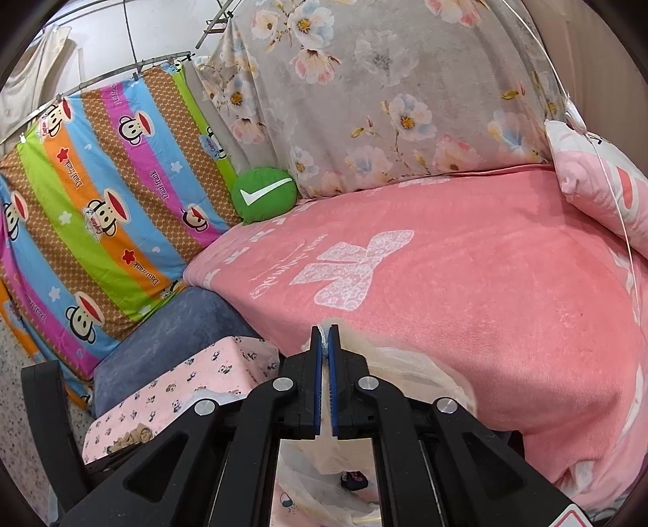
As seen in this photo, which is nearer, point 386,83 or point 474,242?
point 474,242

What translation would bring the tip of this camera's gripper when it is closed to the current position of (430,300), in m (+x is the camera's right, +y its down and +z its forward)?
(0.160, 0.007, 0.234)

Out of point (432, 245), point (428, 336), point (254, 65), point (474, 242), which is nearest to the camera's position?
point (428, 336)

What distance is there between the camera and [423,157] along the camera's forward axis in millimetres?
774

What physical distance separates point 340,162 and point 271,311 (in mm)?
741

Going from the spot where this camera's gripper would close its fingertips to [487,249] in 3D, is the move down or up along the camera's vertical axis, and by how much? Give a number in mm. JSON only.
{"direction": "up", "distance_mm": 80}

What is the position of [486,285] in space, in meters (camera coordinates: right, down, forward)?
(0.249, 0.019, 0.333)

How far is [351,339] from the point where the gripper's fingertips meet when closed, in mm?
42

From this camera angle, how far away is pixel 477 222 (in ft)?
1.533

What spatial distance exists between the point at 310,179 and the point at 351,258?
2.390 ft

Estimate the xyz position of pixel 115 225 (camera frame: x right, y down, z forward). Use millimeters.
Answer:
(-902, -203, 780)

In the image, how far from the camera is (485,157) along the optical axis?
62.4cm

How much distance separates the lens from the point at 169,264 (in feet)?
3.369

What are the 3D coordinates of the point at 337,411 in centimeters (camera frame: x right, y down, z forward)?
(0.4, 4.4, 7.1)

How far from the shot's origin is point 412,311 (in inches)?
14.23

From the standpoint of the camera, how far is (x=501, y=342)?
0.811 ft

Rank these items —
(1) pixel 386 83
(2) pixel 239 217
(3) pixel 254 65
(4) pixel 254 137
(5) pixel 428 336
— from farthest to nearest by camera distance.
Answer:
(2) pixel 239 217
(4) pixel 254 137
(3) pixel 254 65
(1) pixel 386 83
(5) pixel 428 336

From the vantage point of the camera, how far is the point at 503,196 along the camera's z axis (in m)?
0.499

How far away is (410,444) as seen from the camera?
0.052 m

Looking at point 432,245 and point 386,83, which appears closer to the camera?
point 432,245

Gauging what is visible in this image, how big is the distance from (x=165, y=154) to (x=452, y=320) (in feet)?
4.236

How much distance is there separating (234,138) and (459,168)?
1.100 m

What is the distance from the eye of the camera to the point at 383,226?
64.1cm

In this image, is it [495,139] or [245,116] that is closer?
[495,139]

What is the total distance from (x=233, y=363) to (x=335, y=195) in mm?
938

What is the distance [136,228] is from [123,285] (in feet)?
0.842

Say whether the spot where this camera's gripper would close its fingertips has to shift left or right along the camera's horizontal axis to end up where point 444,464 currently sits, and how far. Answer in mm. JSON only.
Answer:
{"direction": "right", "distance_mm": 32}
